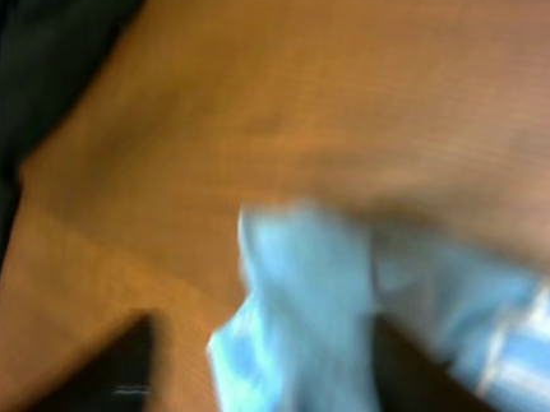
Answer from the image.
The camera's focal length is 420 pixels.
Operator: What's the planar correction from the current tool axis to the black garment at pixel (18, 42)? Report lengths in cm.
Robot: The gripper should go 21 centimetres left and 3 centimetres up.
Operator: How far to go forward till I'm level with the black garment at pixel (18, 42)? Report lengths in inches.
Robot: Roughly 12 inches.
